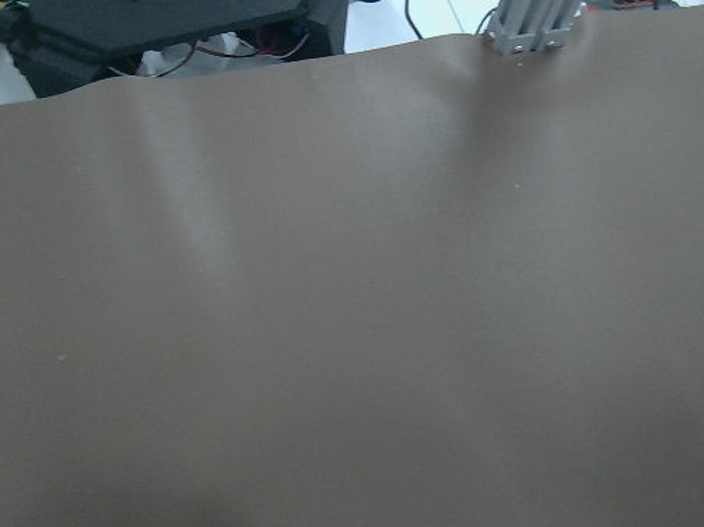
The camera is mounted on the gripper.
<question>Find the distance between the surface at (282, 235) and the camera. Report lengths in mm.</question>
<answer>481 mm or so.</answer>
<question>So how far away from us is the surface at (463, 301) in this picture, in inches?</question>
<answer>Its depth is about 19 in.</answer>
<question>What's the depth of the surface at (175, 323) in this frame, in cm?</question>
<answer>Maybe 45 cm.</answer>
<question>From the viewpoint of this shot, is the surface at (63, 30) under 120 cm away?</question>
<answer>Yes</answer>
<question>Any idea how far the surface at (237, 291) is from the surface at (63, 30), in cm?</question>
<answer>Best guess: 25 cm.</answer>
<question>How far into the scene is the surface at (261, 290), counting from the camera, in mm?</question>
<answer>462 mm.</answer>
